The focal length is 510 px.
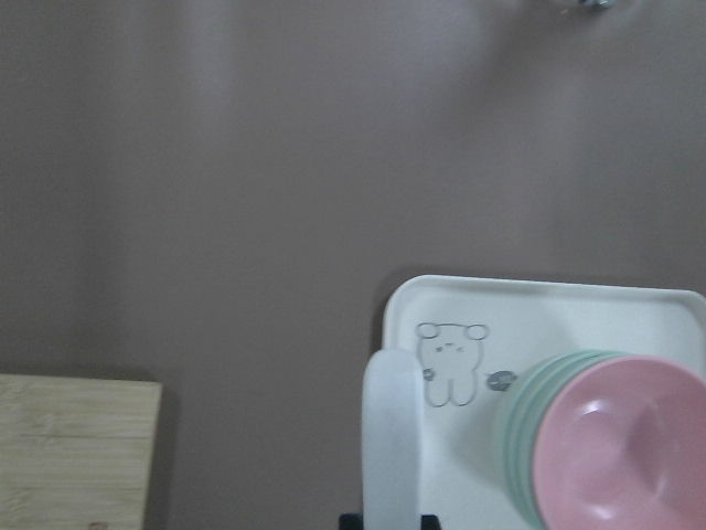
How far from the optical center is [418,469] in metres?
0.147

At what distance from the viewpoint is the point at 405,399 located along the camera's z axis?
0.143 m

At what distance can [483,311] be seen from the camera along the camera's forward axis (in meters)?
0.423

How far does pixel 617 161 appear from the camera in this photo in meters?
0.486

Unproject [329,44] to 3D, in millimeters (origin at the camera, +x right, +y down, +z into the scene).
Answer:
(-20, -183, 421)

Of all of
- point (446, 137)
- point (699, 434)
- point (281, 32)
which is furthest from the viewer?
point (446, 137)

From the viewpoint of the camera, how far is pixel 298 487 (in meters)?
0.366

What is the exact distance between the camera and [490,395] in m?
0.414

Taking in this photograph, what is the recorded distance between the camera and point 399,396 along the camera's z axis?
0.142 m

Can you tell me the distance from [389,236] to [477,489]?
20.9 centimetres

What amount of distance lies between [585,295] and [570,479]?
0.523ft

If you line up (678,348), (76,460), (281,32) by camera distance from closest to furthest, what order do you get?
(76,460), (281,32), (678,348)

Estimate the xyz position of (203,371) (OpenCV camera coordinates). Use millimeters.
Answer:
(-105, 73, 360)

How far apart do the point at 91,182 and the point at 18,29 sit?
12.0 centimetres

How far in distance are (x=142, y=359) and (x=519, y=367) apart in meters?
0.291

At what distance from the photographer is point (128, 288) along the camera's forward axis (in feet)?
1.164

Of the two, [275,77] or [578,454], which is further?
[275,77]

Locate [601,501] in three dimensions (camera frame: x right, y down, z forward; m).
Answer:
(0.180, 0.170, 0.372)

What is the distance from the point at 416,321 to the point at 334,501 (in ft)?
0.477

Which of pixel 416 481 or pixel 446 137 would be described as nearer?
pixel 416 481

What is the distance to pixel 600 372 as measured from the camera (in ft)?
1.173

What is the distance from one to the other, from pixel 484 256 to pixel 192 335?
0.242m

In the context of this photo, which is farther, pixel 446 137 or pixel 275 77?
pixel 446 137
